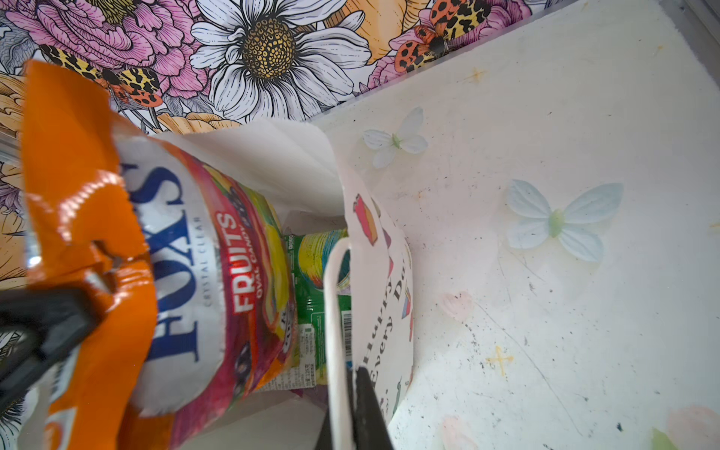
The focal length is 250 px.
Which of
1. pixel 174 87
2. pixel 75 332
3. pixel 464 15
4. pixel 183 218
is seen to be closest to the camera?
pixel 75 332

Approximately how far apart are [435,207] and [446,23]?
28.3 cm

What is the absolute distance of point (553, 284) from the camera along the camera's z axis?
0.27 m

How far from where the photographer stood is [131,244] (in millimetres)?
91

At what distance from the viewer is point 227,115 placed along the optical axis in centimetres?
52.6

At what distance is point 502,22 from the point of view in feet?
1.31

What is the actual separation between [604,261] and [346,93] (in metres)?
0.46

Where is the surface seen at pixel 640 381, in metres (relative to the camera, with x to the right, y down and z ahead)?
(0.254, 0.117, 0.222)

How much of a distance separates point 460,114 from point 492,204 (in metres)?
0.14

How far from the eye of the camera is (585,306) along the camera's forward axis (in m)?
0.25

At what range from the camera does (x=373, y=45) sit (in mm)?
418

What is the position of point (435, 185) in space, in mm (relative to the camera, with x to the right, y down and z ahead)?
(117, -70, 356)

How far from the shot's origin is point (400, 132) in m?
0.41

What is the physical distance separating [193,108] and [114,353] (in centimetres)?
56.1

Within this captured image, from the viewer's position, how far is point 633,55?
0.981ft

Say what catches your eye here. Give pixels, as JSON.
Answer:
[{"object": "white cord handle", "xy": [331, 311]}]

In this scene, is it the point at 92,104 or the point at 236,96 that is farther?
the point at 236,96

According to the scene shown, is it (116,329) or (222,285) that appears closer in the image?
(116,329)
